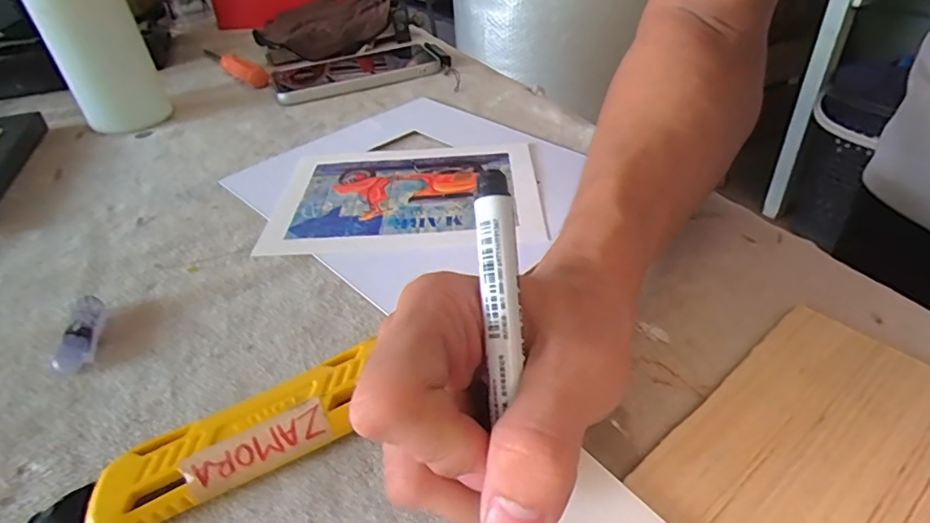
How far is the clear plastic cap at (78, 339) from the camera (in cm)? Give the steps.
Opposite edges: (97, 297), (65, 374)
Real span: about 3.9 cm
Span in the image = sqrt((97 - 65)^2 + (374 - 297)^2) = 83 px
Focal length: about 530 px
Depth = focal length * real span / span in the image = 530 * 3.9 / 83 = 24.9 cm
